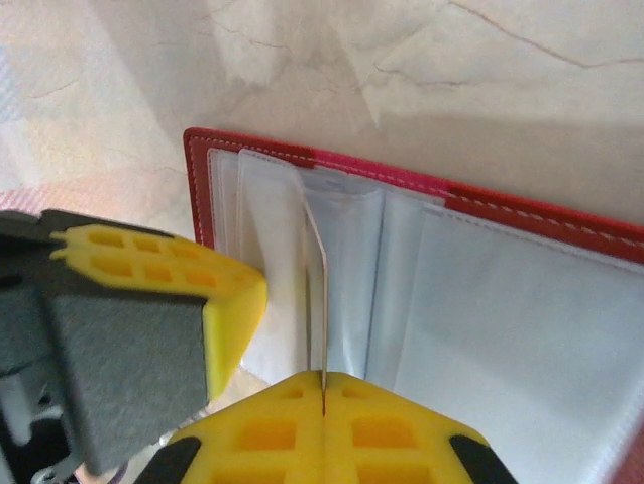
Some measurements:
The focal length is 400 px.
From the viewpoint of this photo, the credit card @ [324, 293] is 123 mm away.
Measured in 3D, the distance from the credit card @ [324, 293] to the point at [386, 104] is 58 mm.
The scene depth at the point at [405, 177] is 100 mm.
The open card holder @ [524, 207] and the table @ [504, 81] sit about 26 mm from each other.
The distance between the lens and the table @ [504, 81] is 81 mm.
The real-world distance between the point at [405, 177] and the point at [350, 285] is approximately 35 mm.
Of the point at [302, 342] and the open card holder @ [524, 207], the shallower in depth is the open card holder @ [524, 207].
